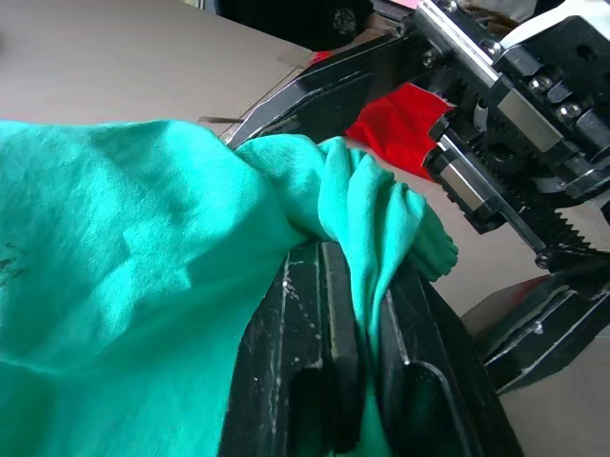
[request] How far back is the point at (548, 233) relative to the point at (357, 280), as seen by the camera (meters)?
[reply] Just about 0.033 meters.
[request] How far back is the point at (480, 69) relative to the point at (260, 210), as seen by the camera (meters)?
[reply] Just about 0.027 meters.
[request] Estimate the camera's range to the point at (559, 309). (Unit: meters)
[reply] That's 0.094 meters.
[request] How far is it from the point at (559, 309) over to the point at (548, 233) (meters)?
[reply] They're about 0.020 meters apart.
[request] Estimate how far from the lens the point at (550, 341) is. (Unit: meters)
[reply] The point at (550, 341) sits about 0.090 meters away.
